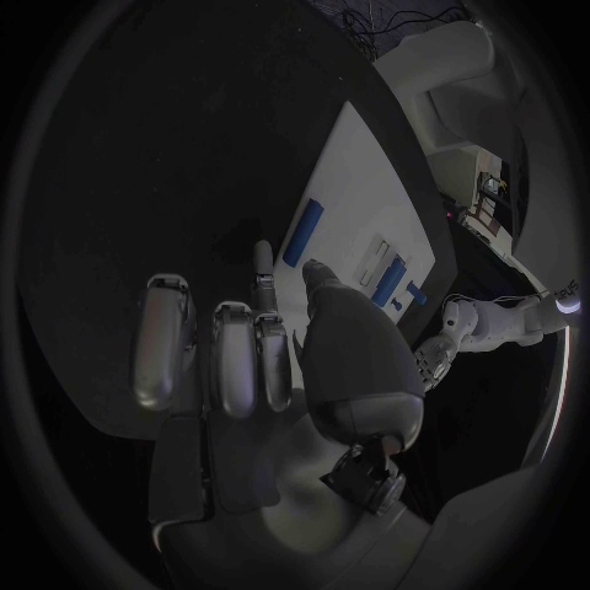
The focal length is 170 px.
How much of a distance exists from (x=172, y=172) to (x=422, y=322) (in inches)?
29.40

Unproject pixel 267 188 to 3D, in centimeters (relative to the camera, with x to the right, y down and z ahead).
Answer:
(-1.9, -6.9, 12.2)

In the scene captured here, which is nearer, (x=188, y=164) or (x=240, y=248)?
(x=188, y=164)

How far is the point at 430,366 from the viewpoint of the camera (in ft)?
0.98

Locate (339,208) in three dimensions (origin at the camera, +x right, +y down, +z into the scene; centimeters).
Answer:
(4.9, -6.8, 15.1)

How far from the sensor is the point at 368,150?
12.8cm

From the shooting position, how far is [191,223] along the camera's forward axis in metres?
0.11

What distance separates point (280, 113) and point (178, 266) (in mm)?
130

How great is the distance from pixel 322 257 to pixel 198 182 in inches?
5.14

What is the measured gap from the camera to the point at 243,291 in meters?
0.16

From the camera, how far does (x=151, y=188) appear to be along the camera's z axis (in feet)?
0.29

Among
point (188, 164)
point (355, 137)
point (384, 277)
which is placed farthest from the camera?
point (384, 277)

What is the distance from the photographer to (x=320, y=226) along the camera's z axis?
15.4 centimetres

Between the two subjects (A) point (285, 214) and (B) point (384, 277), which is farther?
(B) point (384, 277)

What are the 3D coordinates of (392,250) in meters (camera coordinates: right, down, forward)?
(0.137, -0.048, 0.195)

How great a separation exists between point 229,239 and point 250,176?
1.77 inches

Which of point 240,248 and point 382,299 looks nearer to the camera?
point 240,248

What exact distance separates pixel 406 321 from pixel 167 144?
0.55 metres

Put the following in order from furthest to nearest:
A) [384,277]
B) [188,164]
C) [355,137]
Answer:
[384,277], [355,137], [188,164]

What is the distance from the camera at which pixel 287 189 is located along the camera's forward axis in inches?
5.05

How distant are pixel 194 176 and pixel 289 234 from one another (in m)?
0.09

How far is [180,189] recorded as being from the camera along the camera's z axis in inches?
3.83

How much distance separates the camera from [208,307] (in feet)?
0.51
